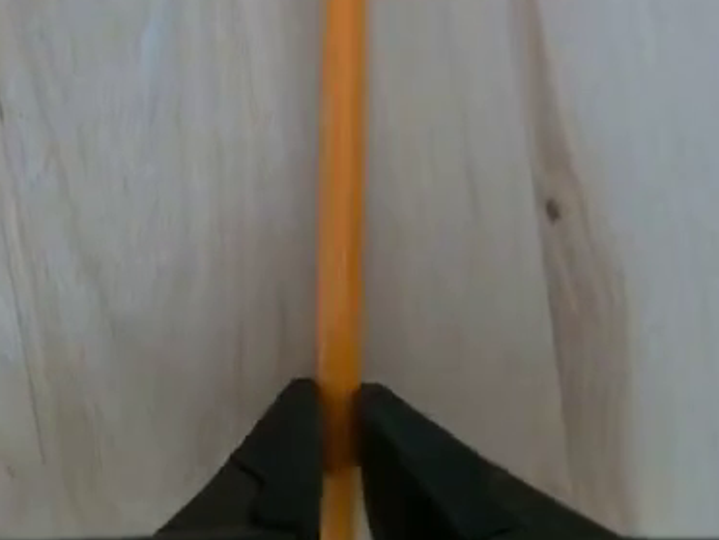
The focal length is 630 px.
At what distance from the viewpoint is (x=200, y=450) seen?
0.347ft

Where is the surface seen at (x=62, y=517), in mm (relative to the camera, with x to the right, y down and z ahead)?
(-53, 44, 104)

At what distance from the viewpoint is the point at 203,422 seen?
0.346ft

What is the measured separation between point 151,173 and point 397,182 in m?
0.04

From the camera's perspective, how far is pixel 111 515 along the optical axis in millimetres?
105

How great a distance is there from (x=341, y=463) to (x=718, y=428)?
0.237 feet

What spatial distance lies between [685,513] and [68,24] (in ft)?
0.47

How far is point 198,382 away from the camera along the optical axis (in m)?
0.10

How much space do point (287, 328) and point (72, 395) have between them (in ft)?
0.13

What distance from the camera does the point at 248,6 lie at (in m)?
0.11

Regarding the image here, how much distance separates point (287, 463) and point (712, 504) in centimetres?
9.1

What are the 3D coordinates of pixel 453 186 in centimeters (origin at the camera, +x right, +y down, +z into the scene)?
(1.6, -1.4, 11.2)

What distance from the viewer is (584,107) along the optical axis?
0.385 feet

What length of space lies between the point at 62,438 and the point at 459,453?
0.07m

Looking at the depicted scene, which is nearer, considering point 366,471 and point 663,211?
point 366,471

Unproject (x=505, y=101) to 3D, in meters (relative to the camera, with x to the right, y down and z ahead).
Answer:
(0.025, -0.029, 0.115)

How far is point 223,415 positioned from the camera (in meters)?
0.11

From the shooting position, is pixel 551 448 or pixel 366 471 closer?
pixel 366 471

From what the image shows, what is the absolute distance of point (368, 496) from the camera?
96mm

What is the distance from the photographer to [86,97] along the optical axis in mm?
105
